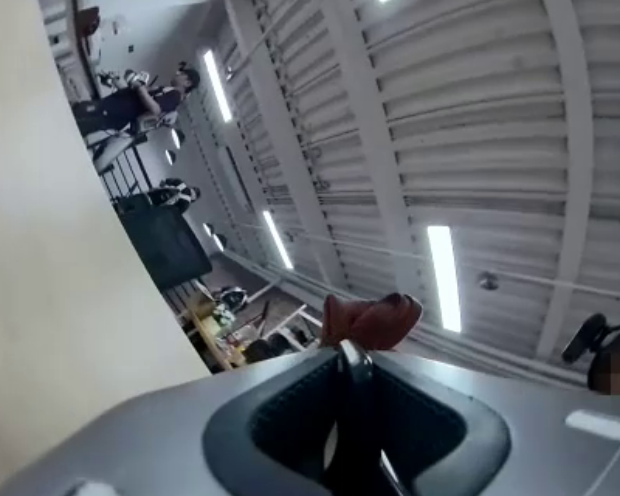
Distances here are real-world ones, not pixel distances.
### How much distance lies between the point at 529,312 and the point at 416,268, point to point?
1.45 metres

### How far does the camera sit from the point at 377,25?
1.61 metres

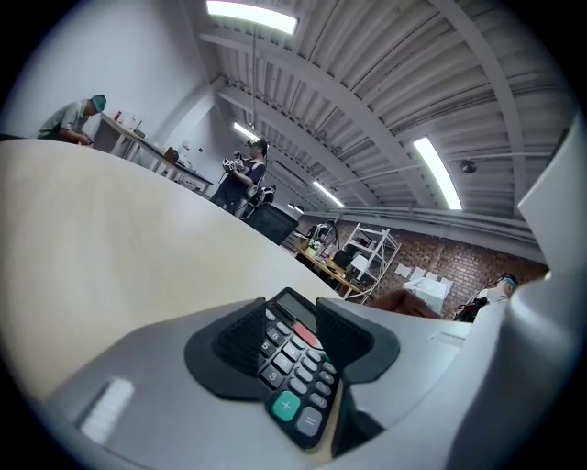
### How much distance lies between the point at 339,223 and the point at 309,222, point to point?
1.04 metres

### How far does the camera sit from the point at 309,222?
4.69 metres

